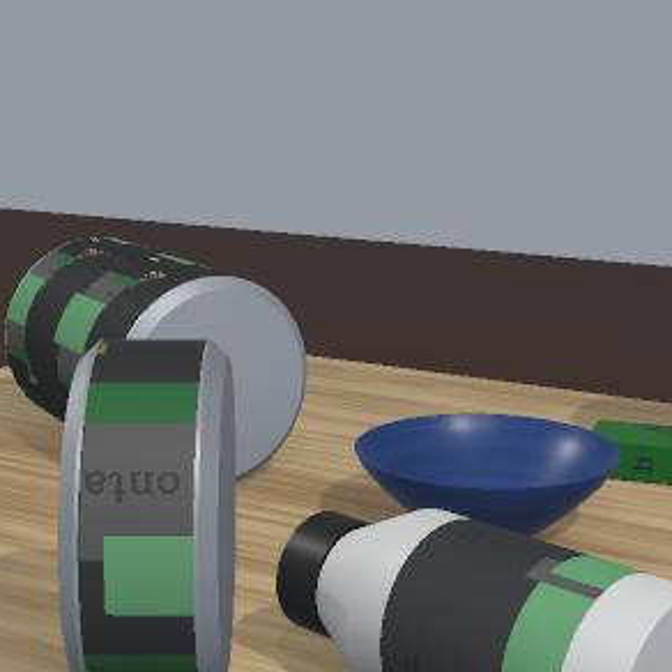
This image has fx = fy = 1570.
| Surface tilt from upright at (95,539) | 13° |
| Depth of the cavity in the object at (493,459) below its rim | 2 centimetres |
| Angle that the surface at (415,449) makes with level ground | 48° |
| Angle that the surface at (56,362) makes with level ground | 87° |
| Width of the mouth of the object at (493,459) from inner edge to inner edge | 8 centimetres |
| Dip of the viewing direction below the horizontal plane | 12° |
